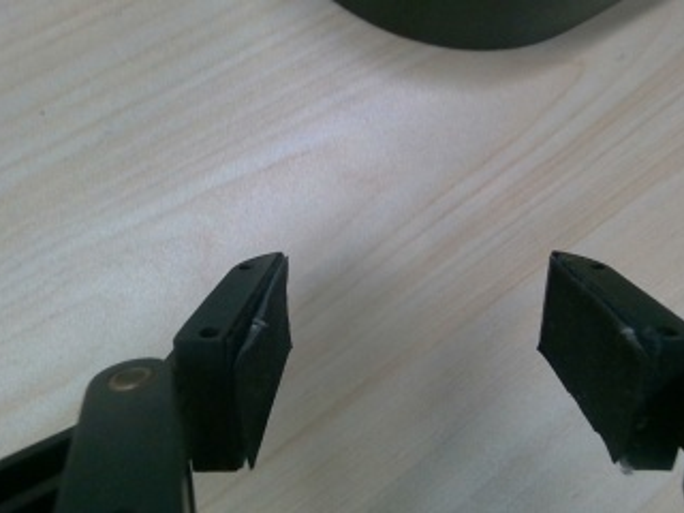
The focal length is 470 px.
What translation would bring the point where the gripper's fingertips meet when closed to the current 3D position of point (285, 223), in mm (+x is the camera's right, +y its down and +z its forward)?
(-33, -17, 25)

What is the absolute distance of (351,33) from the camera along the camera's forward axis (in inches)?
5.62

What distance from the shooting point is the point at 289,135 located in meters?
0.139

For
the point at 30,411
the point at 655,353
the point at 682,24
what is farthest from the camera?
the point at 682,24

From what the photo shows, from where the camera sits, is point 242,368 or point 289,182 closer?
point 242,368

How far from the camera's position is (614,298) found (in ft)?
0.244

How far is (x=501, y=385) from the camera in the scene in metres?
0.143

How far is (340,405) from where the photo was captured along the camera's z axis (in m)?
0.137

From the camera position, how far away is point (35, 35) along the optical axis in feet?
0.439

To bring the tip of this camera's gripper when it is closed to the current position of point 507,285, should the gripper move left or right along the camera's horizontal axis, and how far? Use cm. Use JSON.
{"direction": "right", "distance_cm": 3.6}

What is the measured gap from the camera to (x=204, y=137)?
137 millimetres

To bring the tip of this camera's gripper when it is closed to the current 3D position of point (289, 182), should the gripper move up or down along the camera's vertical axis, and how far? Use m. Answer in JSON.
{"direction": "up", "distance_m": 0.029}

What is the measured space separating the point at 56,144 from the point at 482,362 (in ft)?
0.454

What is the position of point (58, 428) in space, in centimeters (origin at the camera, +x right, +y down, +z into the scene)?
(-7.6, 4.6, 13.0)

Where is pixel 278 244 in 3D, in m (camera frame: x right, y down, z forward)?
(-0.018, -0.003, 0.138)

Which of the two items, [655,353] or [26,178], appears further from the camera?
[26,178]

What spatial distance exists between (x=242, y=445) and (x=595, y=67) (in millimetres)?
159

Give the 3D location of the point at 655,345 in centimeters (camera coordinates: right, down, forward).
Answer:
(4.5, 1.3, 6.3)

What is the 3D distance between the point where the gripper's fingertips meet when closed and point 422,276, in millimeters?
30

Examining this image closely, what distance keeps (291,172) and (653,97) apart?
0.127m

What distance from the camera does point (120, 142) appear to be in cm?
13.5

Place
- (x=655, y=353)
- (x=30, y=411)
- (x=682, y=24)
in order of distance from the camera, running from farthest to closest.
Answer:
(x=682, y=24)
(x=30, y=411)
(x=655, y=353)

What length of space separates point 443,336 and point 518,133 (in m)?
0.070

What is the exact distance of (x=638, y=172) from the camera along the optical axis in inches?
5.93

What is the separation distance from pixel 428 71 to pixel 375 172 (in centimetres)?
3.7

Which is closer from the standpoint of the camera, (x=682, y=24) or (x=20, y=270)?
(x=20, y=270)

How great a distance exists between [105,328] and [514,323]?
4.73 inches
